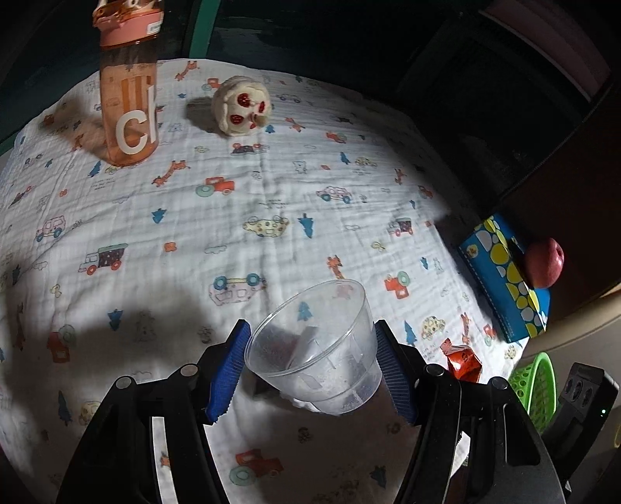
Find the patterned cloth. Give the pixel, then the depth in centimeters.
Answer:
(233, 217), 23.8 centimeters

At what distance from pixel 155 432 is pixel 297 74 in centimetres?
67.1

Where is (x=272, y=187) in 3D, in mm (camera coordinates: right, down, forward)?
(-45, -93, 276)

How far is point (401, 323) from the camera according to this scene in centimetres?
25.2

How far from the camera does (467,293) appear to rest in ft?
1.062

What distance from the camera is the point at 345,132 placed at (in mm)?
410

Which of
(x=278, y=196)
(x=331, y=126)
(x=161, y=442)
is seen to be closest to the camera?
(x=161, y=442)

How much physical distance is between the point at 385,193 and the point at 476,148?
42.9 cm

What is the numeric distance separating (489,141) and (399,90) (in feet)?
1.031

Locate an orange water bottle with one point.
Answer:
[128, 93]

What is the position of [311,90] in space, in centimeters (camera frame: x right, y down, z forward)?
(0.3, -40.0, 44.5)

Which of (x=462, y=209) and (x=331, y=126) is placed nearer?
(x=331, y=126)

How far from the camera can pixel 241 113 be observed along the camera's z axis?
25.5 centimetres

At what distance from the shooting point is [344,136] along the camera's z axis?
0.401 metres

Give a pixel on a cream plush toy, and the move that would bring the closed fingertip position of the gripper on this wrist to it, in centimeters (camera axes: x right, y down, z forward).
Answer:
(243, 105), offset (-8.5, -23.8, 11.8)

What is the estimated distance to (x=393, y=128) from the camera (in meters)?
0.517

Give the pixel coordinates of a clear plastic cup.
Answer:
[314, 349]

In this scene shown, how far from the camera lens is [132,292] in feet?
0.548

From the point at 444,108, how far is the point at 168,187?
0.748 metres

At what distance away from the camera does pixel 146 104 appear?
6.65 inches

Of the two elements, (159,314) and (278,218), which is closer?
(159,314)
